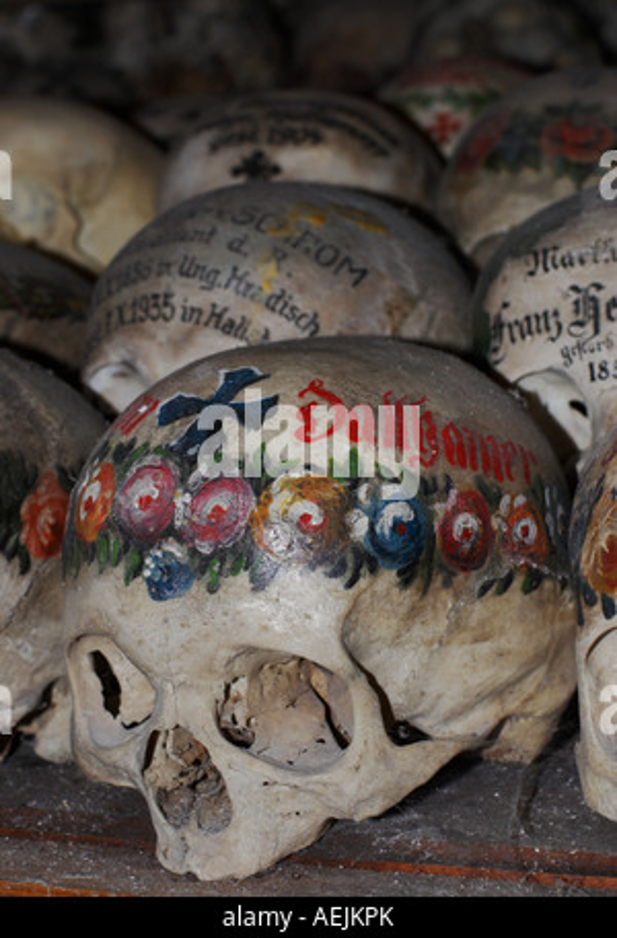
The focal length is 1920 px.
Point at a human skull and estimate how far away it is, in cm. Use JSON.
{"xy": [311, 593], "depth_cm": 56.0}
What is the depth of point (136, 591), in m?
0.572
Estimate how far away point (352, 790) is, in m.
0.570
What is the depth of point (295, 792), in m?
0.575
